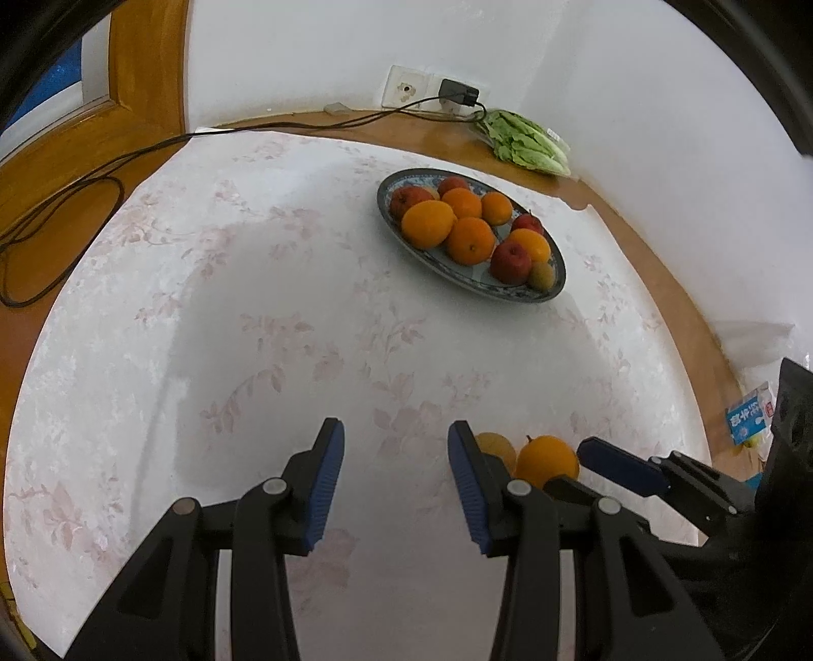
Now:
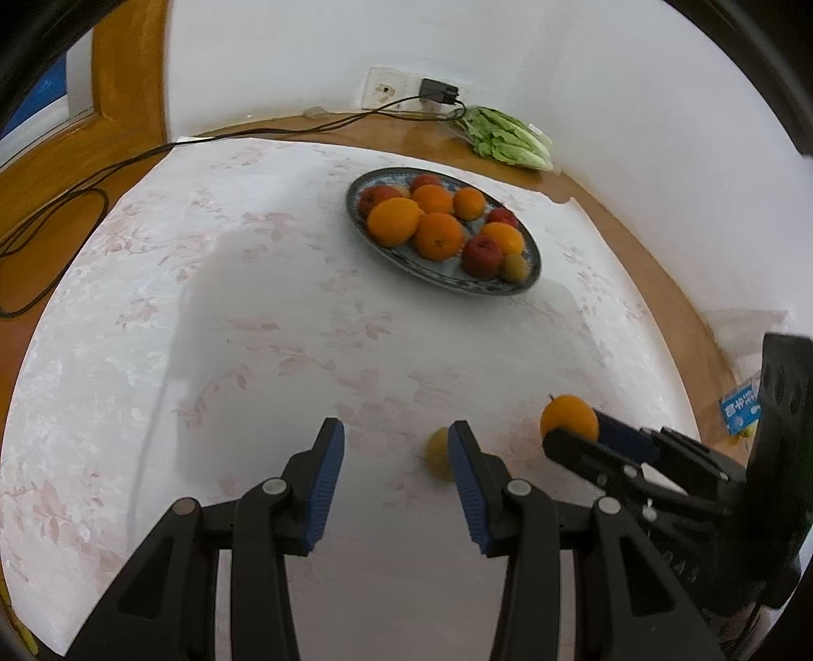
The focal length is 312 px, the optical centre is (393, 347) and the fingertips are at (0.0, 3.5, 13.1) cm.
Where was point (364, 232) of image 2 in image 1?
[397, 233]
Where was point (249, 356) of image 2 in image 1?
[282, 357]
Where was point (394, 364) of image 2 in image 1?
[429, 370]
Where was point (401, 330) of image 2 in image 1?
[434, 335]
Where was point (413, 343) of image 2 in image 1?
[447, 349]
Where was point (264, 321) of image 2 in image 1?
[298, 321]
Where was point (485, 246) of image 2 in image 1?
[516, 253]
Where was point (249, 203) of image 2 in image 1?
[275, 197]
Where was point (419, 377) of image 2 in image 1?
[453, 383]
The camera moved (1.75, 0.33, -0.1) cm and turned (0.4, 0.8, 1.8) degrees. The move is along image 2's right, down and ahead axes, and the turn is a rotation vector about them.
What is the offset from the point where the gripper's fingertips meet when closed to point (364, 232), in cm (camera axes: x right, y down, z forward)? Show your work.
Same point in image 1: (397, 233)
Lens distortion: too large to triangulate
Depth ~ 19.9 cm
Right of the camera ~ -2.0 cm
Down from the camera ~ -7.7 cm
From the fingertips = (right, down, depth) - fingertips = (-2.0, -7.7, 19.9) - (0.0, 3.5, 13.1) = (-2.0, -11.2, 6.8) cm
Would the fingertips close on that exact spot? no
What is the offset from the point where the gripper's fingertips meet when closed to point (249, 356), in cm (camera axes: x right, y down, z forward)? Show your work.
Same point in image 1: (282, 357)
Lens distortion: too large to triangulate
Depth ~ 15.3 cm
Right of the camera ~ -7.6 cm
Down from the camera ~ 0.5 cm
From the fingertips = (right, down, depth) - fingertips = (-7.6, 0.5, 15.3) - (0.0, 3.5, 13.1) = (-7.6, -3.0, 2.2) cm
Would the fingertips close on that exact spot? no
